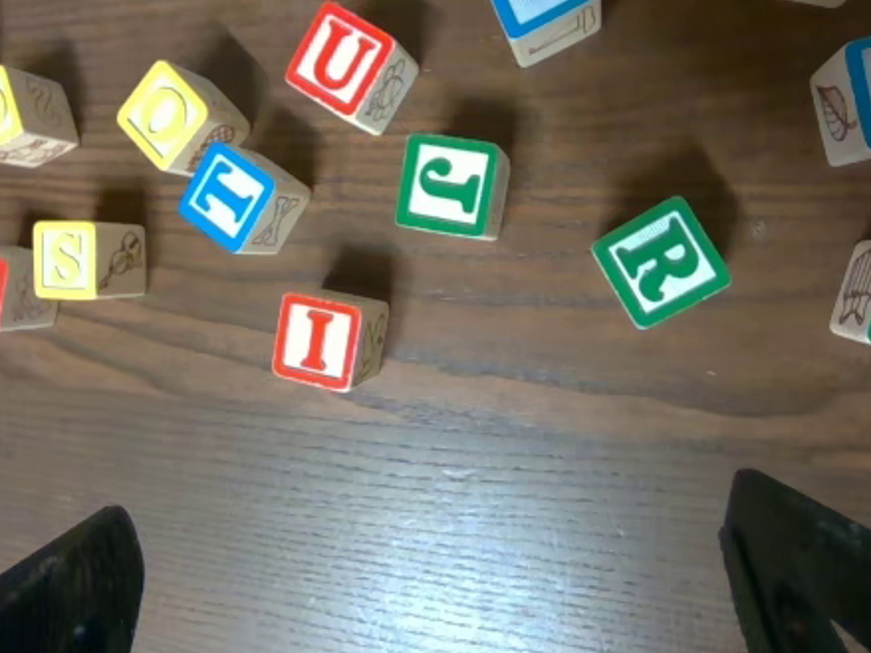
To centre the yellow-topped cube seen at <181, 118> in view, should the wrist camera pan left or right?
Left
If the yellow-topped cube seen at <181, 118> is dragged toward the wooden cube seen at <330, 332>, which side of the yellow-topped cube seen at <181, 118> leads, left or right?
Right
